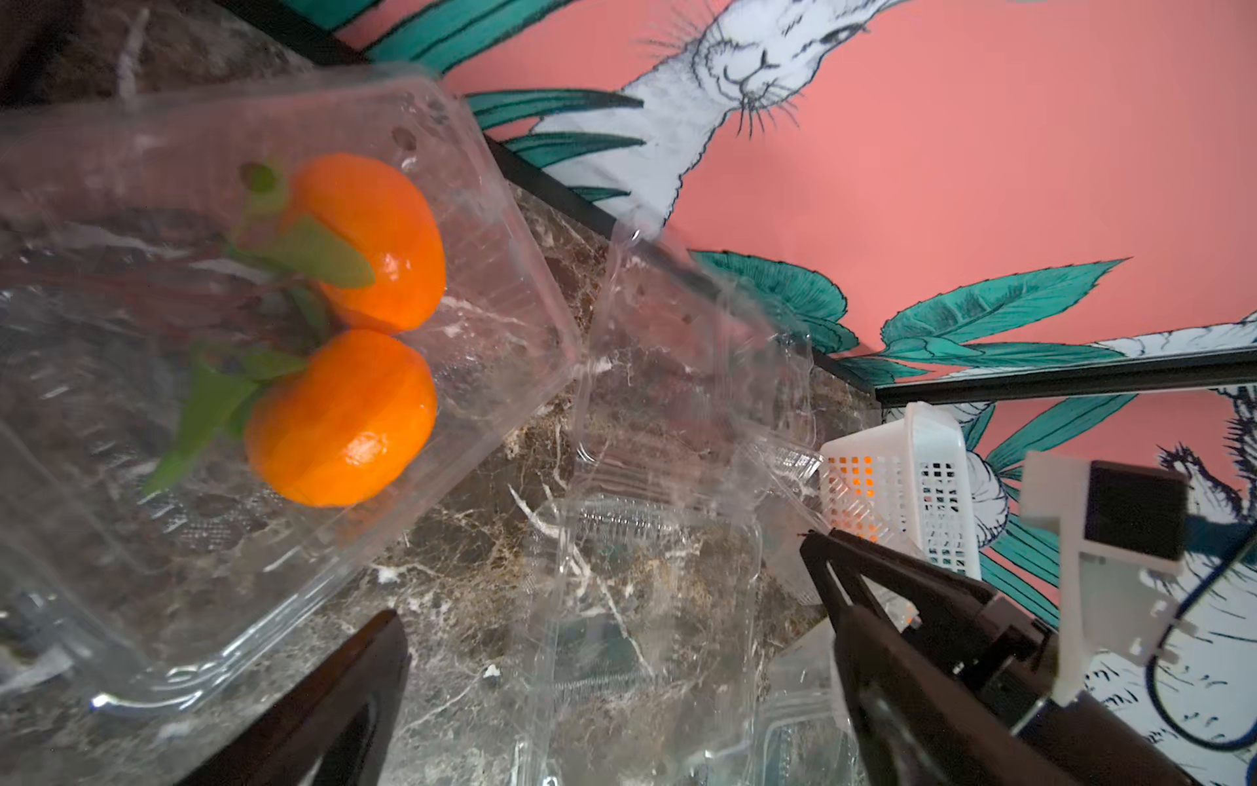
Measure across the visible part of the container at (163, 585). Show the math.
True span ≈ 20.1 cm
Edges: (233, 87), (311, 610)
Span in the image = √((311 - 233)² + (610 - 87)²) = 529 px
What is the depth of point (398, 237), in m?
0.16
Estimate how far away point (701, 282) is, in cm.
39.4
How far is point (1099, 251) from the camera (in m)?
0.37
